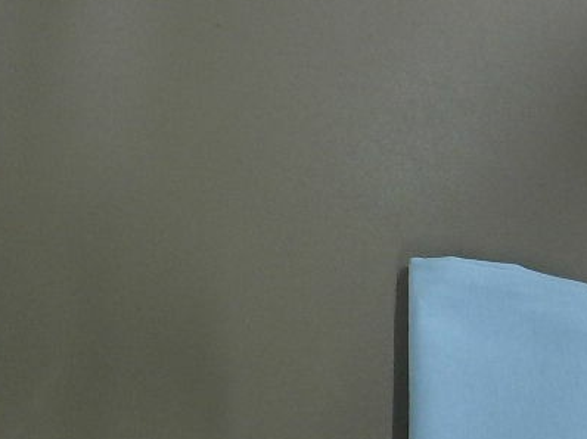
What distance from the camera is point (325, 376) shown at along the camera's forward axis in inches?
10.19

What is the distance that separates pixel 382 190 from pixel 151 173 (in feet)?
0.32

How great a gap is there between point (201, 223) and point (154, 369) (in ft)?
0.20

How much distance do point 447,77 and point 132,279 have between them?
177 millimetres

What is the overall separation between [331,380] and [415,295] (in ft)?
0.17

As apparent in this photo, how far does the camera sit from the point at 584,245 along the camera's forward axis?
31.2cm

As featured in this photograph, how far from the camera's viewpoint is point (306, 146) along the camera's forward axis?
298 mm

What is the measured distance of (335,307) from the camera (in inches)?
10.68

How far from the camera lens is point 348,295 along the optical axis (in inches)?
10.82

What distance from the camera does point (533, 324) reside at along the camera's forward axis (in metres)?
0.29

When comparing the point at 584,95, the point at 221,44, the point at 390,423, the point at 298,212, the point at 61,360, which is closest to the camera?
the point at 61,360

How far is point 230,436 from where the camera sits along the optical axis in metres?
0.24

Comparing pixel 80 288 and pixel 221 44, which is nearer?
pixel 80 288

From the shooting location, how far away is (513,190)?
1.033ft

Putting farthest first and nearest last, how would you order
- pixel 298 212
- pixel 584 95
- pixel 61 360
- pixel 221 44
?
pixel 584 95, pixel 221 44, pixel 298 212, pixel 61 360

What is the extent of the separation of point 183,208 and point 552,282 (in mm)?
159

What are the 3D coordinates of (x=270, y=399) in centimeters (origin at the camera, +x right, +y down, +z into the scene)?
(-0.8, 6.7, 25.0)

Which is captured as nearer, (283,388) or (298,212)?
(283,388)

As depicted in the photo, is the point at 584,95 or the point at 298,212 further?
the point at 584,95

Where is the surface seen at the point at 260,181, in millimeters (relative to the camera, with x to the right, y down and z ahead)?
(-14, -16, 286)

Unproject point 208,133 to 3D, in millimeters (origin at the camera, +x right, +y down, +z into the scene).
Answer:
(-36, -36, 288)

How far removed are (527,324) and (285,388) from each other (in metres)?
0.11

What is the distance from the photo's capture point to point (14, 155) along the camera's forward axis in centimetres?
26.3
